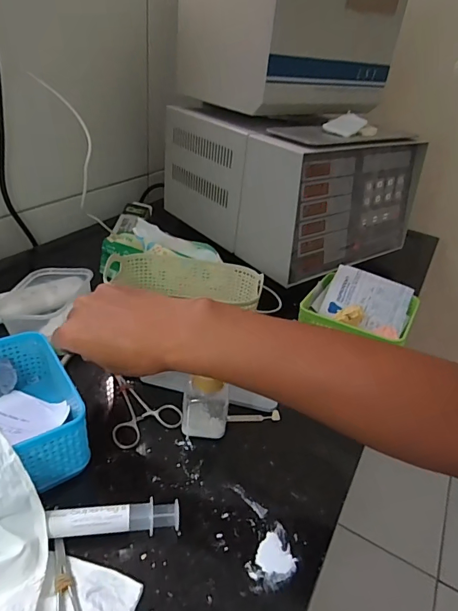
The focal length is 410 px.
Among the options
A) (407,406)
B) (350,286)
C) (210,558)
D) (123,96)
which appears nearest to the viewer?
(407,406)

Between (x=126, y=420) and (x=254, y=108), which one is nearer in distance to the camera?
(x=126, y=420)

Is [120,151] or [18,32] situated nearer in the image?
[18,32]

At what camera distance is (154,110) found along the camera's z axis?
89.5 cm

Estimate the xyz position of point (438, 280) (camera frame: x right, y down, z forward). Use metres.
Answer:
(0.638, -0.077, 1.257)

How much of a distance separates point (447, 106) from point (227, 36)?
2.552 feet

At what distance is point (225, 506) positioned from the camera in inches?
13.14

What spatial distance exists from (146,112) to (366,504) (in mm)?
1091

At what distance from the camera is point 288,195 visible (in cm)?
57.7

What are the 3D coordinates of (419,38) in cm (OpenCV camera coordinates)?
(53.5, -74.7, 115.7)

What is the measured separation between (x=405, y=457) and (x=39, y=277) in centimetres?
44.1

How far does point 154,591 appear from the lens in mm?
277

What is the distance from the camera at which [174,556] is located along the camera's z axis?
11.74 inches

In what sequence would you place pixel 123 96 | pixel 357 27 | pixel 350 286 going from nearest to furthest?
pixel 350 286 → pixel 357 27 → pixel 123 96

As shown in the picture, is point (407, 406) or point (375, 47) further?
point (375, 47)

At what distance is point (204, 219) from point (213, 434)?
18.26 inches

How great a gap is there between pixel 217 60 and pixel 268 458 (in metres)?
0.585

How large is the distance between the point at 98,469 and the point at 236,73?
0.568 meters

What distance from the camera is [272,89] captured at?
594mm

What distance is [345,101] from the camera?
712 mm

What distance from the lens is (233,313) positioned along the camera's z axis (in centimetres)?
29.4

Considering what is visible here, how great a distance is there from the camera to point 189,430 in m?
0.388

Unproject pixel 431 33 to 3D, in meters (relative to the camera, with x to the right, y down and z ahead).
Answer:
(0.546, -0.733, 1.114)
